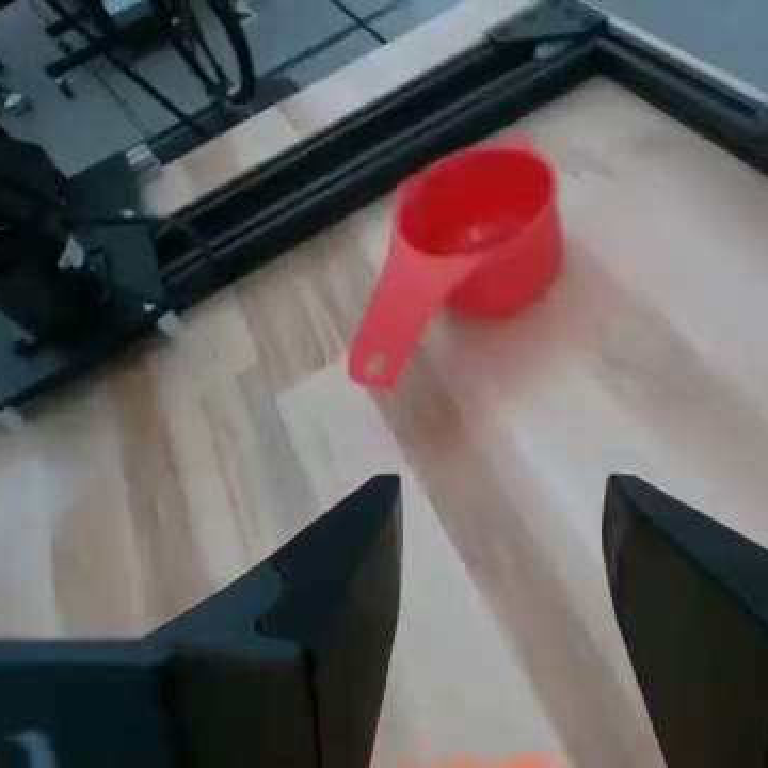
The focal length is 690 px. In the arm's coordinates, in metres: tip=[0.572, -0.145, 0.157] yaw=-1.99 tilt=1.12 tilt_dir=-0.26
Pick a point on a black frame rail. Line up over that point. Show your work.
Black frame rail: at (555, 45)
Where the gripper would land: (613, 748)
Offset right in the image ≈ 0.037 m, ignoring height (the point only appears left of the landing spot because of the viewpoint)
Offset up in the image ≈ 0.396 m
Image right, in the arm's axes = (cos(yaw), sin(yaw)) = (cos(-1.99), sin(-1.99)) = (-0.407, -0.913)
Image up, in the arm's axes = (-sin(yaw), cos(yaw)) = (0.913, -0.407)
Move = offset right × image right + offset up × image up = 0.037 × (-0.407, -0.913) + 0.396 × (0.913, -0.407) = (0.346, -0.195) m
Goal = tip + move = (0.572, -0.145) + (0.346, -0.195) = (0.918, -0.340) m
Length of the move = √(0.346² + (-0.195)²) = 0.397 m
Lined up before the move (within 0.02 m)? 0.397 ≥ 0.02, so no
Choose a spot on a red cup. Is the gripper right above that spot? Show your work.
Red cup: at (476, 278)
Where the gripper would land: (613, 748)
Offset right in the image ≈ -0.023 m
Offset up in the image ≈ 0.181 m
Image right, in the arm's axes = (cos(yaw), sin(yaw)) = (cos(-1.99), sin(-1.99)) = (-0.407, -0.913)
Image up, in the arm's axes = (-sin(yaw), cos(yaw)) = (0.913, -0.407)
Move = offset right × image right + offset up × image up = -0.023 × (-0.407, -0.913) + 0.181 × (0.913, -0.407) = (0.175, -0.053) m
Goal = tip + move = (0.572, -0.145) + (0.175, -0.053) = (0.747, -0.198) m
Length of the move = √(0.175² + (-0.053)²) = 0.183 m
Lined up (within 0.02 m)? 0.183 ≥ 0.02, so no
